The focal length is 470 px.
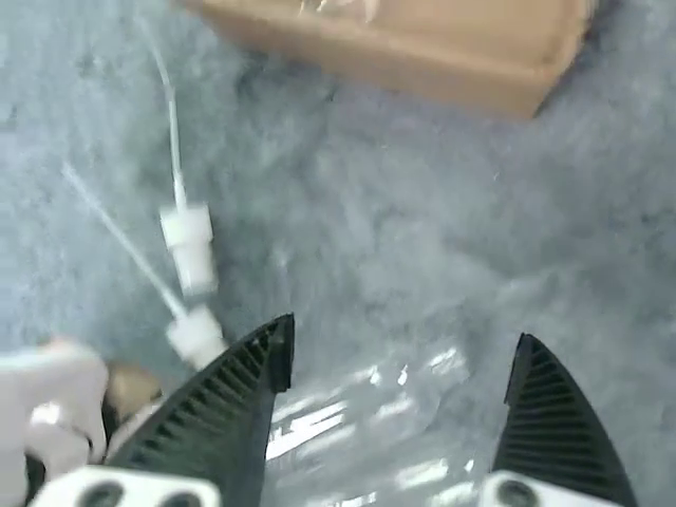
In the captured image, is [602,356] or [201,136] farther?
[201,136]

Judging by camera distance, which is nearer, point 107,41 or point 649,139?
point 649,139

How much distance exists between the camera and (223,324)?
24.3 centimetres

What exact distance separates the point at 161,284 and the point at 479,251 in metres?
0.16

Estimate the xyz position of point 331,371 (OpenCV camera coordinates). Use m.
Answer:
(-0.008, 0.057, 0.230)

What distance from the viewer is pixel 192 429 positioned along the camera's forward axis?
91mm

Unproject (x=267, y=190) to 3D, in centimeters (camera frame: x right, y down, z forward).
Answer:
(-4.0, -3.2, 24.0)

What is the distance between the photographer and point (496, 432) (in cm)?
21.3

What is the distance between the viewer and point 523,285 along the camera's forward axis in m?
0.21

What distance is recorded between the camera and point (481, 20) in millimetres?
218

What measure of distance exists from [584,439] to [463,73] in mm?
138

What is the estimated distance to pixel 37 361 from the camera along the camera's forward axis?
0.665 feet

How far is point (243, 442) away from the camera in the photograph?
0.299 feet

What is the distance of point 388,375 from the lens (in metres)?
0.22

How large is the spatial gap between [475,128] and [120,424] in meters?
0.23

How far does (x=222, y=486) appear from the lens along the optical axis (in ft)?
0.27

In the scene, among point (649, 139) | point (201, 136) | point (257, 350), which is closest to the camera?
point (257, 350)

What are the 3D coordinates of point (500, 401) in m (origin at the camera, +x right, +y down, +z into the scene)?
(0.068, 0.066, 0.213)

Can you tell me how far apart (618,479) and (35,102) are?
326 mm

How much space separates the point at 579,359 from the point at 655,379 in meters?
0.03

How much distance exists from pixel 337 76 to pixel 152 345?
0.551 ft

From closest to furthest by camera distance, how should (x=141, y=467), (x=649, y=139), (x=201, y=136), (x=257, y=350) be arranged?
(x=141, y=467) < (x=257, y=350) < (x=649, y=139) < (x=201, y=136)

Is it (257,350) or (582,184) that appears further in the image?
(582,184)
